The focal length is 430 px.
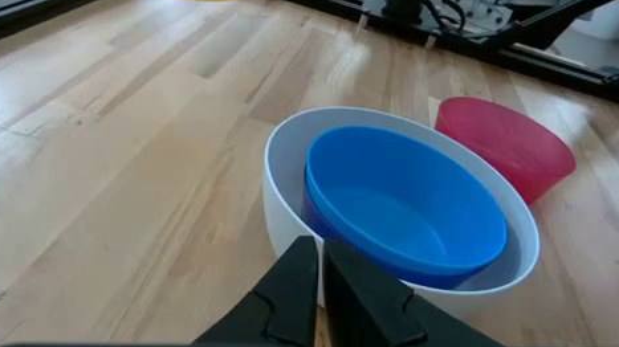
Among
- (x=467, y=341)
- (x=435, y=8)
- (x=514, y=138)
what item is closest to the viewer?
(x=467, y=341)

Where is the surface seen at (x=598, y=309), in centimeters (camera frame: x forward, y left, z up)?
(30.2, -19.9, -9.4)

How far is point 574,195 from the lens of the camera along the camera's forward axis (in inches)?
16.75

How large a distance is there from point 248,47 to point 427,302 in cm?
48.1

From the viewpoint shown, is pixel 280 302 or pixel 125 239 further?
pixel 125 239

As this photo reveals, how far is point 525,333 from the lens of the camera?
267 millimetres

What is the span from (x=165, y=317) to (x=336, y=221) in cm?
9.8

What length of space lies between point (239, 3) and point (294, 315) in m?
0.641

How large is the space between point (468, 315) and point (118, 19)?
47.0cm

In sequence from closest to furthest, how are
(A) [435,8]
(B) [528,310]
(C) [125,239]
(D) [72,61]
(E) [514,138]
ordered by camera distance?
(C) [125,239]
(B) [528,310]
(D) [72,61]
(E) [514,138]
(A) [435,8]

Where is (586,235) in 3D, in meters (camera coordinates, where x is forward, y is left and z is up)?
(0.374, -0.234, -0.053)

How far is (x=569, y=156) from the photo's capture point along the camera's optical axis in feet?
1.217

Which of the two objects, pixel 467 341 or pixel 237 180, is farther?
pixel 237 180

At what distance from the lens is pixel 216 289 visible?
230mm

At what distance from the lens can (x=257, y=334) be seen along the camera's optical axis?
0.193 ft

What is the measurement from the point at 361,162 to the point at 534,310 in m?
0.150

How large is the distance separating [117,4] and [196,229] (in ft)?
1.275

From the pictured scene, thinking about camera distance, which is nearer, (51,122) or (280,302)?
(280,302)

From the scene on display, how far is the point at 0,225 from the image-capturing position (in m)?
0.223

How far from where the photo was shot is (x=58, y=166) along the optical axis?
271 mm

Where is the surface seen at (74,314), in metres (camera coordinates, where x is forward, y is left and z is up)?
(0.197, 0.113, -0.068)

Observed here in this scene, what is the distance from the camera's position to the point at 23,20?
422 millimetres

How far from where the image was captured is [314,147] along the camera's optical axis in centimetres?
25.9
